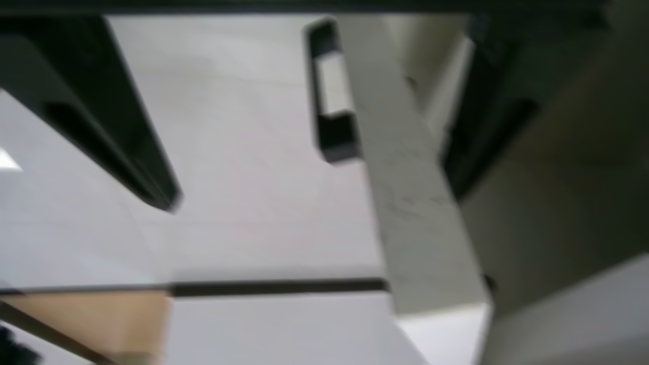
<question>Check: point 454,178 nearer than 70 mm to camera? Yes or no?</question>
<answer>no</answer>
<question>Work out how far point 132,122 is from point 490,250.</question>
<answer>About 481 mm, straight-line.</answer>
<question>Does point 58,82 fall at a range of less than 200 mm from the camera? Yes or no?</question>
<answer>yes</answer>
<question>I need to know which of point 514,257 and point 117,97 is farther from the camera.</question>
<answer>Point 514,257 is further away.</answer>
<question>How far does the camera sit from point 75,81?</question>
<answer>Roughly 75 mm from the viewpoint.</answer>
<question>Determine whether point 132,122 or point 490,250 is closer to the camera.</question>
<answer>Should be point 132,122.</answer>
